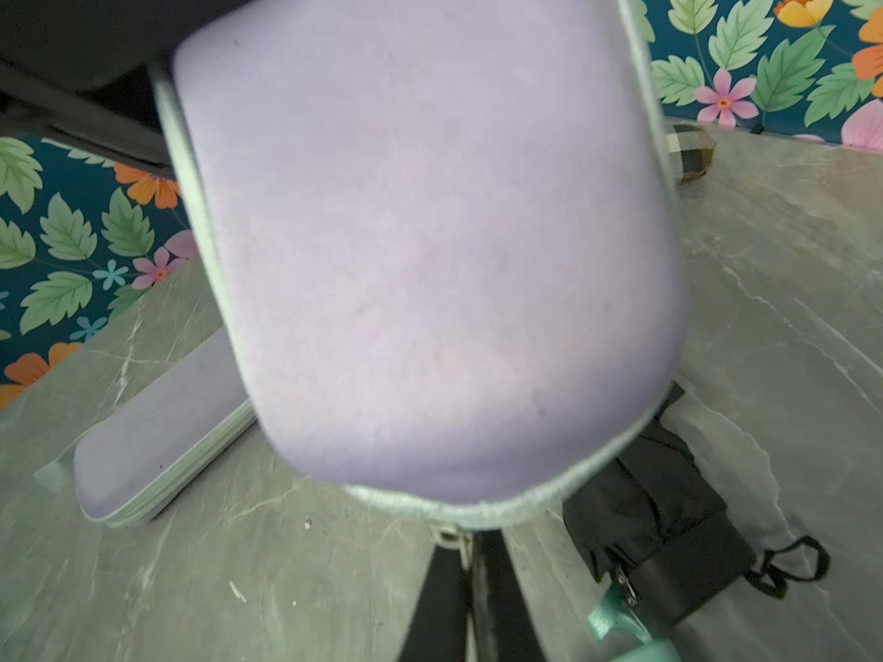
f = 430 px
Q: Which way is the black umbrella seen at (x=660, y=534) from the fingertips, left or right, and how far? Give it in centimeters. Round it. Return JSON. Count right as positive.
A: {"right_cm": 9}
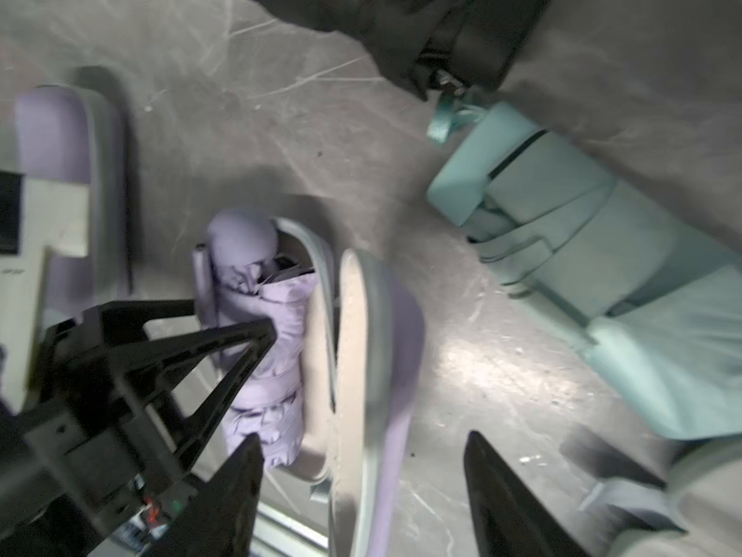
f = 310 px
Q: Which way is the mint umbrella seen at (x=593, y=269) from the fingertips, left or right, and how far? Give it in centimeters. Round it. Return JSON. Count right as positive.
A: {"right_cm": 9}
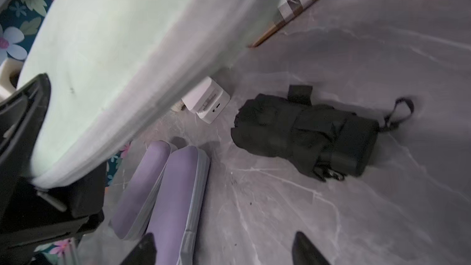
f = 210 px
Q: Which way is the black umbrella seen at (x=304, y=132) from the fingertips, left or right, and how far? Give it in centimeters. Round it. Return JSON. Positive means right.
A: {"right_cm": 9}
